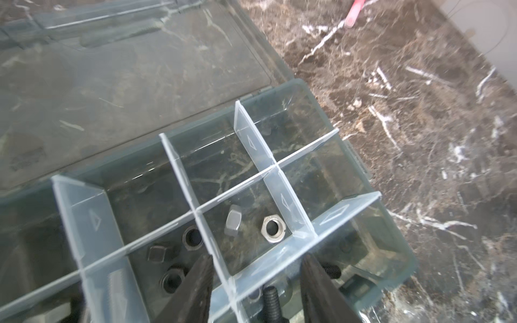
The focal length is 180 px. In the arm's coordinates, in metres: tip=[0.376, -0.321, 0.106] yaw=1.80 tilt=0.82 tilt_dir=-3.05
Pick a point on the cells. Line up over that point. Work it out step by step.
Cells: at (213, 165)
Where the gripper would land: (241, 249)
Gap right in the picture ≈ -0.033 m
Gap up in the picture ≈ 0.080 m
Picture right, in the arm's axes = (cos(yaw), sin(yaw)) = (cos(1.80), sin(1.80)) = (-0.227, 0.974)
Picture up, in the arm's axes = (-sin(yaw), cos(yaw)) = (-0.974, -0.227)
Move = gap right · picture right + gap up · picture up = -0.033 · (-0.227, 0.974) + 0.080 · (-0.974, -0.227) = (-0.070, -0.050) m
Goal = tip + move = (0.376, -0.321) + (-0.070, -0.050) = (0.306, -0.371) m
Distance to move = √((-0.070)² + (-0.050)²) = 0.086 m
Already lined up (within 0.02 m)? 0.086 ≥ 0.02, so no
